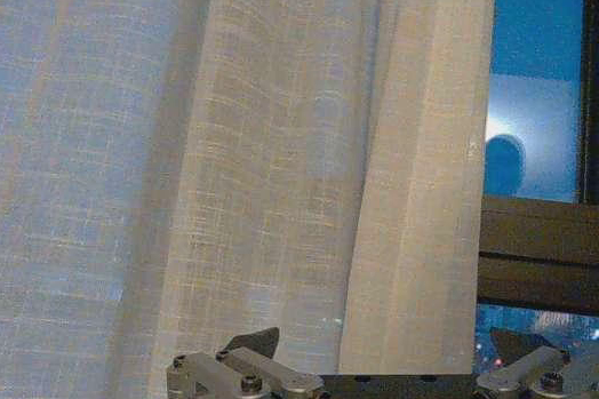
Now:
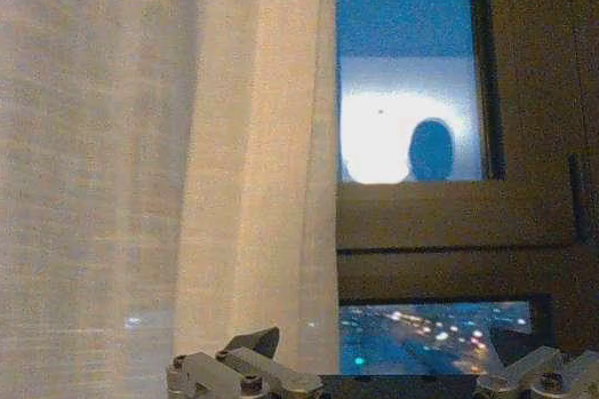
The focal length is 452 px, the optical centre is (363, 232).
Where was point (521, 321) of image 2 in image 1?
out of view
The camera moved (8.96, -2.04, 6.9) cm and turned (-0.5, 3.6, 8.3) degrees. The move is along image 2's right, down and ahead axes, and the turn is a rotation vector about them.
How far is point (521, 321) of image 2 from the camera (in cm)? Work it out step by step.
In image 1: out of view, so can't triangulate
Estimated depth ≈ 47.5 cm
